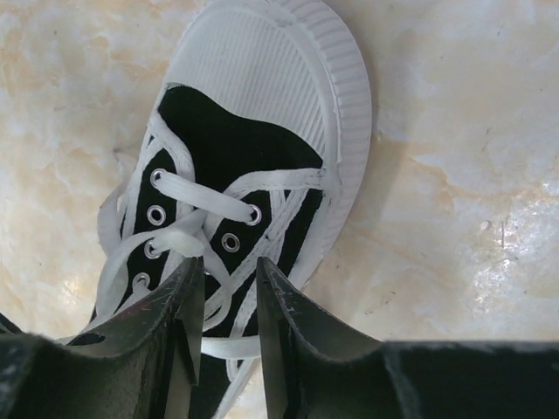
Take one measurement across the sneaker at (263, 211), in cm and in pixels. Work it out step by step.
True size ≈ 9.1 cm
Opposite edges: (139, 153), (331, 244)
Apparent size = √((331 - 139)² + (244 - 153)²) = 212 px
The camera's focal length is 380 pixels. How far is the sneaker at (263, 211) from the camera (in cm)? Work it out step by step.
Depth = focal length × true size / apparent size = 380 × 9.1 / 212 = 16.3 cm
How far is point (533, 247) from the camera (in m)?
0.15
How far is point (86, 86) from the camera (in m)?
0.23
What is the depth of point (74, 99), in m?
0.23
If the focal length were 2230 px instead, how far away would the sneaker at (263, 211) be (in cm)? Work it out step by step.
Depth = focal length × true size / apparent size = 2230 × 9.1 / 212 = 95.7 cm
